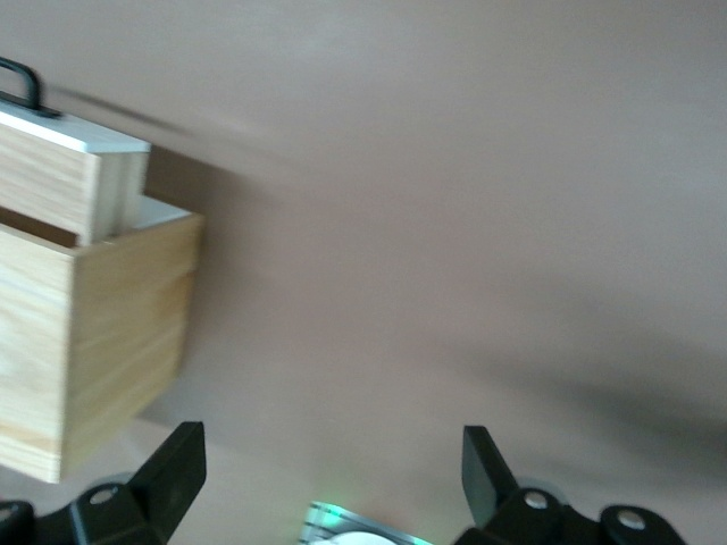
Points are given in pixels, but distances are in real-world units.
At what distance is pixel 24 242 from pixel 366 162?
33.3 centimetres

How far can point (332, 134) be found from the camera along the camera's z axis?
1.634 feet

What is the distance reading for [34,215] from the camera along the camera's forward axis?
45.5 centimetres

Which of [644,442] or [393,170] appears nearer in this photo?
[393,170]

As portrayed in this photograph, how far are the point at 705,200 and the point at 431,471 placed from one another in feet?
1.533

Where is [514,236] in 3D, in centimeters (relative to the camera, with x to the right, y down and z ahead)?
(16.7, -4.3, 49.6)

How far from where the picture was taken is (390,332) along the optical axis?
0.559 m

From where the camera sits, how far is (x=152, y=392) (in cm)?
58.6

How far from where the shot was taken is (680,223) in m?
0.460

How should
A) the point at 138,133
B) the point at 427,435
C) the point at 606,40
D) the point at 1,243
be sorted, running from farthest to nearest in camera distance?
the point at 427,435 > the point at 138,133 > the point at 606,40 > the point at 1,243

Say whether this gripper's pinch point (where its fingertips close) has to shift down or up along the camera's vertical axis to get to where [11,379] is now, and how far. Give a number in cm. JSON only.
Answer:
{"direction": "down", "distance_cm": 4.1}

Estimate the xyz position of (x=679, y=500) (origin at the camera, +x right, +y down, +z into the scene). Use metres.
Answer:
(0.399, 0.288, 0.556)

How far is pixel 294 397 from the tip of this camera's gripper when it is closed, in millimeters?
475

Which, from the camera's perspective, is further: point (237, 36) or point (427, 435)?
point (427, 435)

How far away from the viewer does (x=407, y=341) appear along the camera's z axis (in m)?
0.559

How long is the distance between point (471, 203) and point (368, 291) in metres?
0.162

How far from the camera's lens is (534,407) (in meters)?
0.554

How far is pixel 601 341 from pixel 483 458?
1.506ft

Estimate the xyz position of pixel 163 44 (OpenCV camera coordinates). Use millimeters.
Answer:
(-234, -265, 502)

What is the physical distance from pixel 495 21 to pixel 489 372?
1.297 feet

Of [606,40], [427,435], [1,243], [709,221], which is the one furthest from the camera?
[427,435]

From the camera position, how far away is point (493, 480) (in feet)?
0.377

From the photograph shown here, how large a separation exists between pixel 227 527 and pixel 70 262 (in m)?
0.553

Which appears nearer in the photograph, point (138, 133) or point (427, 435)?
point (138, 133)

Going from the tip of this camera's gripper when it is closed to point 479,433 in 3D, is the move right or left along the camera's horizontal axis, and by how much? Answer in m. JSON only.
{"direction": "right", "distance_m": 0.046}

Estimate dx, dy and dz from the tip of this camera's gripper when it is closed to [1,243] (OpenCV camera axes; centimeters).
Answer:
(-30.0, -8.6, 20.7)

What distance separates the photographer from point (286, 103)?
0.497m
